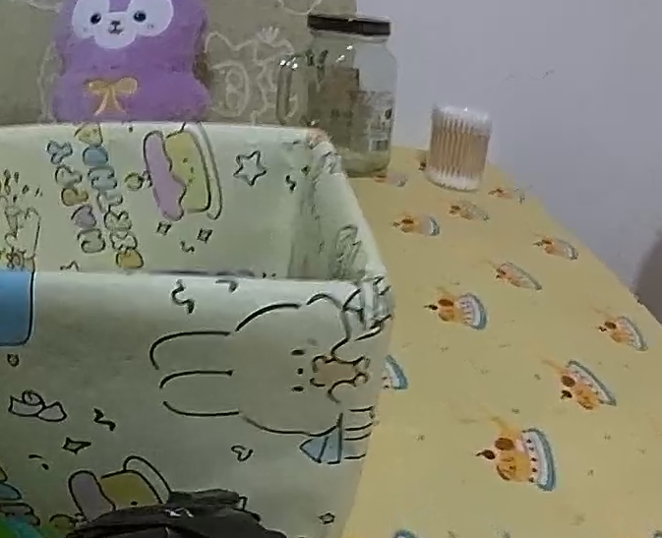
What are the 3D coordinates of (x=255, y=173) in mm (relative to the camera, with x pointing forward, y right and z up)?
(267, -32, 42)

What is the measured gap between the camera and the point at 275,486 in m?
0.158

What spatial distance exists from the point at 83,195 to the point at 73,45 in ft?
0.963

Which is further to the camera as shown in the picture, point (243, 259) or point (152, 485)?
point (243, 259)

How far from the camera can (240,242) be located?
0.906 ft

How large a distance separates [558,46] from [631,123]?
13.8 cm

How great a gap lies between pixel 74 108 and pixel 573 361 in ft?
1.400

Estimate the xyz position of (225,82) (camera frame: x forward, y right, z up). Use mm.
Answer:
(596, -97, 192)

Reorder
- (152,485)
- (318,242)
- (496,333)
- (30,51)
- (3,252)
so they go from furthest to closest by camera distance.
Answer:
(30,51), (496,333), (3,252), (318,242), (152,485)

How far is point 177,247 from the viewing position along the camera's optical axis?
27.3 centimetres

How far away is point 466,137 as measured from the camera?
53.1 centimetres

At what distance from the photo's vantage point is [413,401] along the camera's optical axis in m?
0.261

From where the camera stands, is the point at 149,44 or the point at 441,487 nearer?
the point at 441,487

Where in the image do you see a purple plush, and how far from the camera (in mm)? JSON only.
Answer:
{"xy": [126, 33], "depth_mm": 472}

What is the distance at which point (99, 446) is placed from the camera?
14.5cm

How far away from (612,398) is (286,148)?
7.96 inches

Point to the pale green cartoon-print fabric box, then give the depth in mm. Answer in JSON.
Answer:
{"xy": [52, 387], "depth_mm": 134}

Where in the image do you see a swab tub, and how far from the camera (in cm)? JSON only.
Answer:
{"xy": [457, 144], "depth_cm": 53.7}

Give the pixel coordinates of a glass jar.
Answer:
(346, 96)

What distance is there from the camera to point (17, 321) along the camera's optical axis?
12.3 cm

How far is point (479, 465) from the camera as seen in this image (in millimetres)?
230
